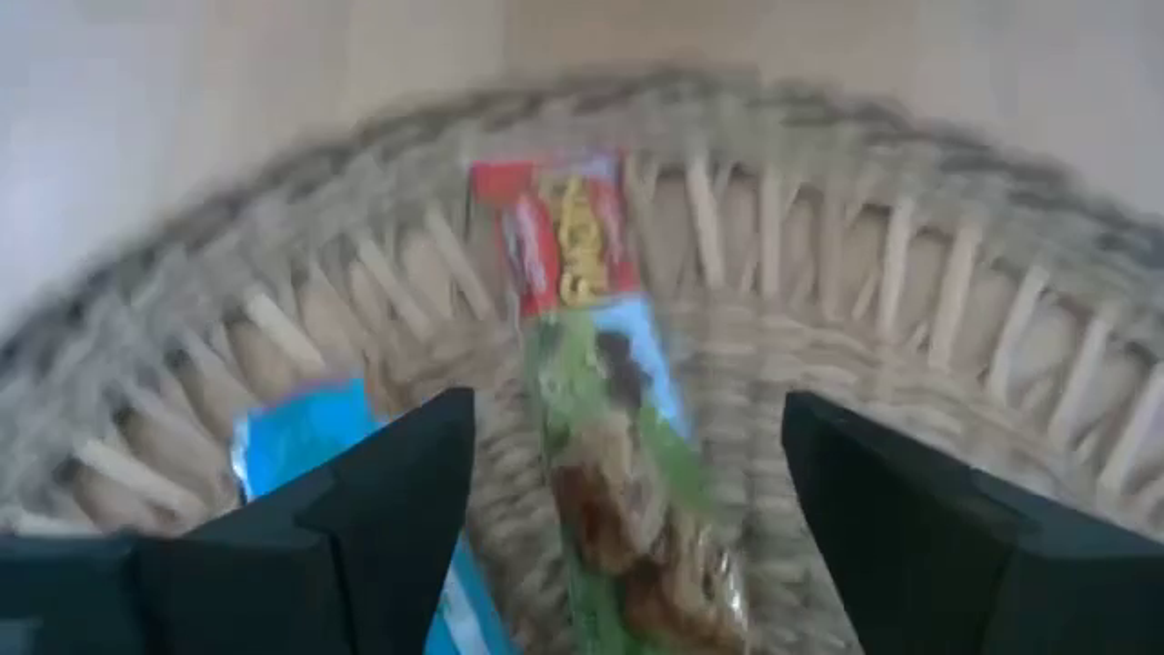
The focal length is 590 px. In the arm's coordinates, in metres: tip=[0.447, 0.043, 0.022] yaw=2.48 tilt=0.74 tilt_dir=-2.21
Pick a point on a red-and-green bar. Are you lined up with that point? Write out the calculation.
Red-and-green bar: at (592, 346)
Spot straight below the gripper: (634, 430)
Error right in the picture ≈ -0.009 m
Error up in the picture ≈ 0.017 m
Picture right, in the arm's axes = (cos(yaw), sin(yaw)) = (cos(2.48), sin(2.48)) = (-0.789, 0.614)
Picture up, in the arm's axes = (-sin(yaw), cos(yaw)) = (-0.614, -0.789)
Move = error right * picture right + error up * picture up = -0.009 * (-0.789, 0.614) + 0.017 * (-0.614, -0.789) = (-0.003, -0.019) m
Target = tip + move = (0.447, 0.043) + (-0.003, -0.019) = (0.444, 0.024) m
Length of the move = sqrt((-0.003)^2 + (-0.019)^2) = 0.019 m
Lined up (within 0.02 m)? 0.019 < 0.02, so yes
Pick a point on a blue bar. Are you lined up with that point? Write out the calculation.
Blue bar: at (301, 446)
Spot straight below the gripper: (634, 430)
Error right in the picture ≈ -0.063 m
Error up in the picture ≈ -0.005 m
Picture right, in the arm's axes = (cos(yaw), sin(yaw)) = (cos(2.48), sin(2.48)) = (-0.789, 0.614)
Picture up, in the arm's axes = (-sin(yaw), cos(yaw)) = (-0.614, -0.789)
Move = error right * picture right + error up * picture up = -0.063 * (-0.789, 0.614) + (-0.005) * (-0.614, -0.789) = (0.053, -0.035) m
Target = tip + move = (0.447, 0.043) + (0.053, -0.035) = (0.500, 0.008) m
Length of the move = sqrt(0.053^2 + (-0.035)^2) = 0.064 m
Lined up (within 0.02 m)? 0.064 >= 0.02, so no
